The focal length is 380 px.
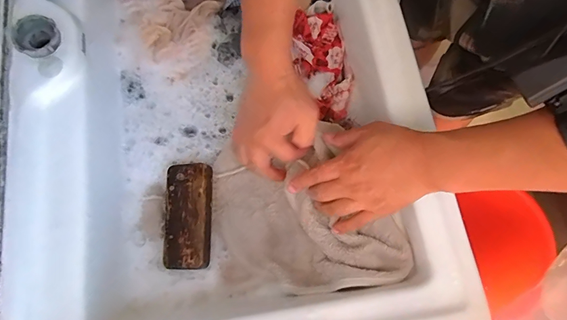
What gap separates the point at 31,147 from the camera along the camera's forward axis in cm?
44.7

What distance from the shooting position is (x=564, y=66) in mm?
293

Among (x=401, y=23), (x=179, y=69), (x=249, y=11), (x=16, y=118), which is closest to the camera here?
(x=249, y=11)

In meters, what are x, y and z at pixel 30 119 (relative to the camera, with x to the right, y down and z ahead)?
(-0.302, -0.048, 0.453)

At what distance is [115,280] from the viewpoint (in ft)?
1.602

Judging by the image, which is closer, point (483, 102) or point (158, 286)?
point (158, 286)

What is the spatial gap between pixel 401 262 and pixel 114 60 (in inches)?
19.85

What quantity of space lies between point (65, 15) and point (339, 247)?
17.98 inches

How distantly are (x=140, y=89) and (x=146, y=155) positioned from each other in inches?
4.27

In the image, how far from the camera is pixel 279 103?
419 millimetres

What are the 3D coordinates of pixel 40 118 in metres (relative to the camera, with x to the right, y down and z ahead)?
(-0.294, -0.050, 0.459)

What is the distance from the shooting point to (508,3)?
0.510m

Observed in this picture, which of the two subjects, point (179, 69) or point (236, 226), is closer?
point (236, 226)

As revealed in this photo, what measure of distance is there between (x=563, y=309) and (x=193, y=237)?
0.449 metres

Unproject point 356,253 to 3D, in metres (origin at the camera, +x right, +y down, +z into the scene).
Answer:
(0.087, 0.112, 0.454)

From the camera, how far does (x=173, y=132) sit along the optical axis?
559mm

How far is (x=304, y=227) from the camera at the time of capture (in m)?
0.475

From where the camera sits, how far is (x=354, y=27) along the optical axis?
22.93 inches

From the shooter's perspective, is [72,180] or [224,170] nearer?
[72,180]

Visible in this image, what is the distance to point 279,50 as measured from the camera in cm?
40.2

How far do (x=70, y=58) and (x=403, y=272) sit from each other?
0.481 m

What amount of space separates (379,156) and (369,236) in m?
0.116

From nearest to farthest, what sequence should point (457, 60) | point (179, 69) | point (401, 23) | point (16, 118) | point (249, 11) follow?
point (249, 11) < point (16, 118) < point (401, 23) < point (179, 69) < point (457, 60)
